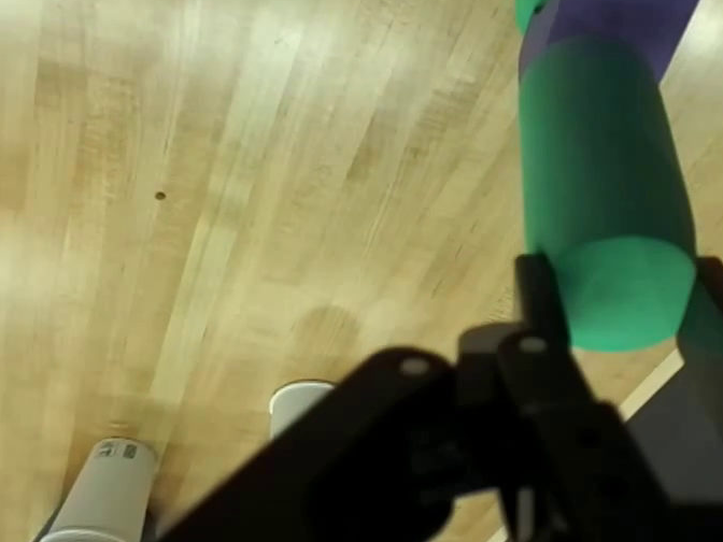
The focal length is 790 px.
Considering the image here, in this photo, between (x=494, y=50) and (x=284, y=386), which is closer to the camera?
(x=494, y=50)

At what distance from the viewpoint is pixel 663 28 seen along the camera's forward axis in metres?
0.211

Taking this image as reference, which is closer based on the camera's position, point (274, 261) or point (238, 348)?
point (274, 261)

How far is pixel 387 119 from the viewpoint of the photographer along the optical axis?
47.7 centimetres

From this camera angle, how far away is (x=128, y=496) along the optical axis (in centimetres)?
72.5

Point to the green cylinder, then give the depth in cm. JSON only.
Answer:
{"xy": [606, 167], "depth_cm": 16.0}

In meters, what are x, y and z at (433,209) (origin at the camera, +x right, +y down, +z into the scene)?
(0.048, -0.041, 0.523)

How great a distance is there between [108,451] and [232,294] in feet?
0.794

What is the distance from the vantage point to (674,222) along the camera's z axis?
15.0 cm

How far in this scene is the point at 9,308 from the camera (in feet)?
2.086

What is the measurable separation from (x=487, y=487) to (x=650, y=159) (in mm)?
82

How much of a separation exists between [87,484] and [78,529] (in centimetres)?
4.6

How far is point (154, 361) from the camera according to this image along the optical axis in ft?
2.198

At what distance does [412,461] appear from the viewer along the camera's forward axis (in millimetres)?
115

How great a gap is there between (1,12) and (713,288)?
0.431 meters

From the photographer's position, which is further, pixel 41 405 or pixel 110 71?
pixel 41 405

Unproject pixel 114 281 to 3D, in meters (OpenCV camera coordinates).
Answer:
(-0.175, 0.006, 0.604)

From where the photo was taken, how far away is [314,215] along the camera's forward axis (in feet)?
1.767
